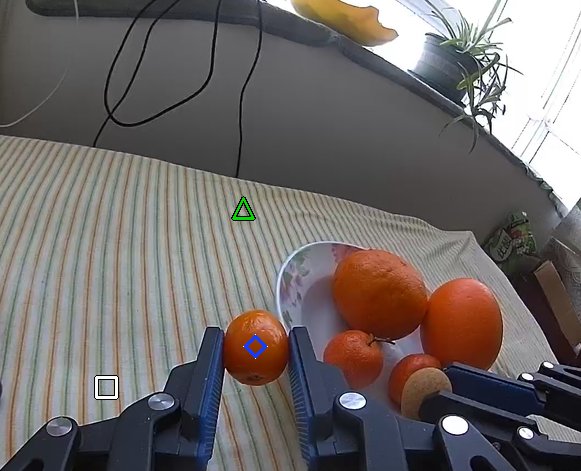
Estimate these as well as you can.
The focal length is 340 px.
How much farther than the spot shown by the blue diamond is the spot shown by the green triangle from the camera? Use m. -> Behind the spot shown by the blue diamond, at a greater camera distance, sits the spot shown by the green triangle, by 0.210 meters.
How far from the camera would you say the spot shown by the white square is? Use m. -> The spot shown by the white square appears at a camera distance of 0.138 meters.
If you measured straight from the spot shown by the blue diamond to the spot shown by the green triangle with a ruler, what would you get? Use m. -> The real-world distance between the spot shown by the blue diamond and the spot shown by the green triangle is approximately 0.222 meters.
